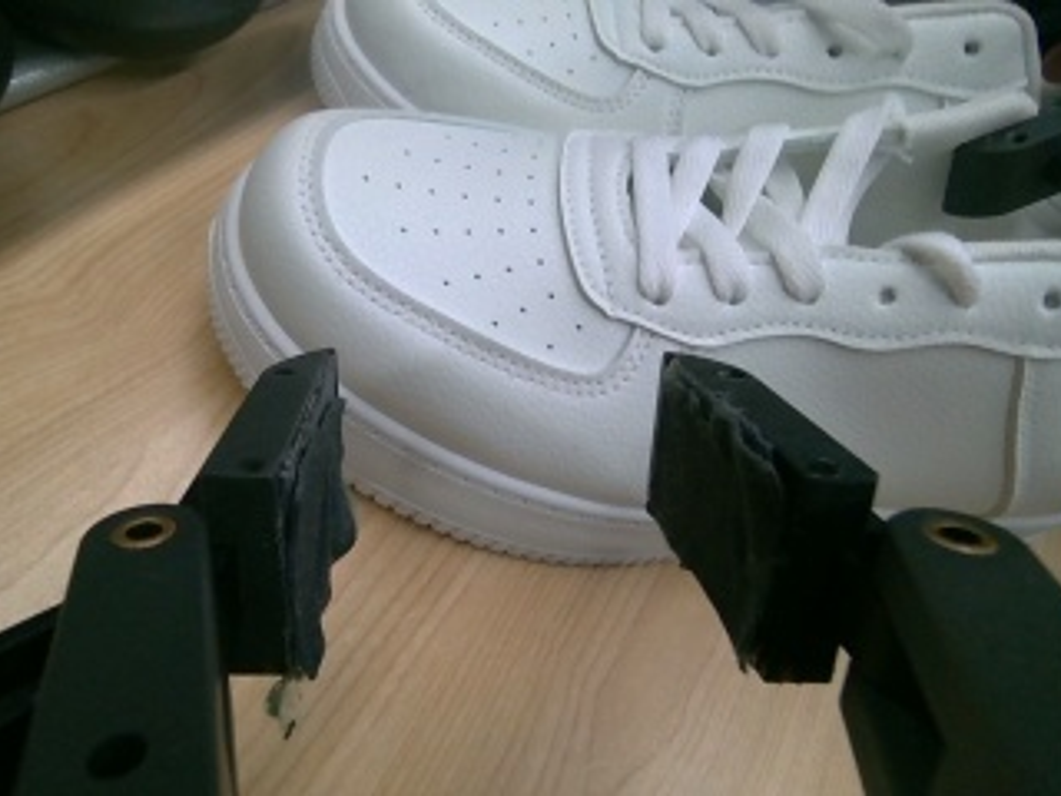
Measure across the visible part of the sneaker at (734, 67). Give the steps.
Physical span ≈ 20.5 cm
Edges: (313, 67), (1039, 67)
Apparent span = 1039 - 313 = 726 px
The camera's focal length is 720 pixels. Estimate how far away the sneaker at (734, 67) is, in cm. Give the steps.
Depth = focal length · physical span / apparent span = 720 · 20.5 / 726 = 20.3 cm
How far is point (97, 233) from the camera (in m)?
0.20
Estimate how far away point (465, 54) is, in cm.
20.3
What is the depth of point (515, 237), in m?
0.16
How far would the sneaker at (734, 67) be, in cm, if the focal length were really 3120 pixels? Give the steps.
Depth = focal length · physical span / apparent span = 3120 · 20.5 / 726 = 88.1 cm
